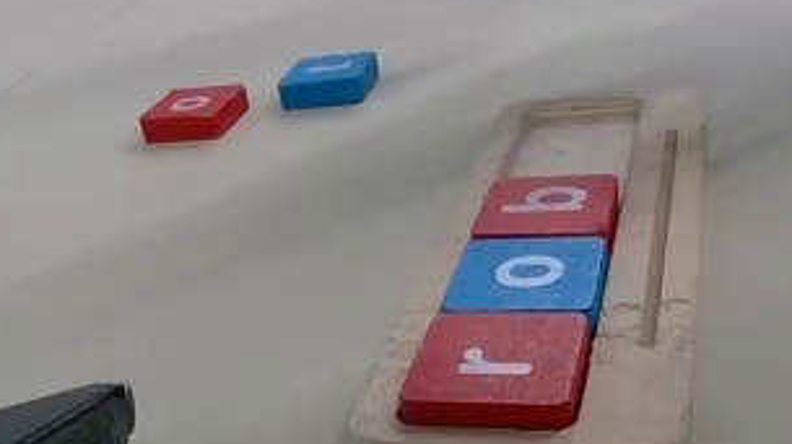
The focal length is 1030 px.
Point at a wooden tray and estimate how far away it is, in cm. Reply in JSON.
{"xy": [627, 437], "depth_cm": 18.5}
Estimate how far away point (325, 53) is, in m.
0.452
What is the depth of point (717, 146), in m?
0.302
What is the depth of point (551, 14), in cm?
43.9
